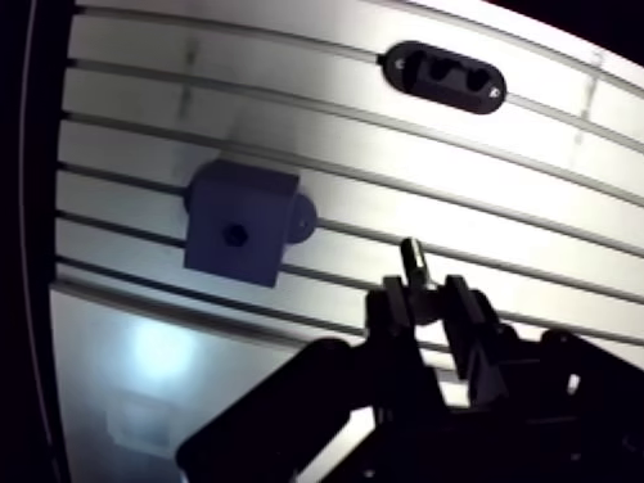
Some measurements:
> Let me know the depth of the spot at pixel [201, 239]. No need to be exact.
37 centimeters or so.
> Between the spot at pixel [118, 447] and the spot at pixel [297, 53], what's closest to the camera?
The spot at pixel [297, 53], by the look of it.
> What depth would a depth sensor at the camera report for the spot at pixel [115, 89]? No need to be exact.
Estimated at 40 centimeters.
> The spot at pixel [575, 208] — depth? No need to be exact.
Maybe 42 centimeters.
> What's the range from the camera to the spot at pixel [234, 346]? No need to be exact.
It's roughly 47 centimeters from the lens.
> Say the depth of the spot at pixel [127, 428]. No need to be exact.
52 centimeters, roughly.
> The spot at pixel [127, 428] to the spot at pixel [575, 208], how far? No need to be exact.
About 54 centimeters, straight-line.
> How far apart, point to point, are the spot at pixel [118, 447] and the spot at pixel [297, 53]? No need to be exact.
Just about 49 centimeters.
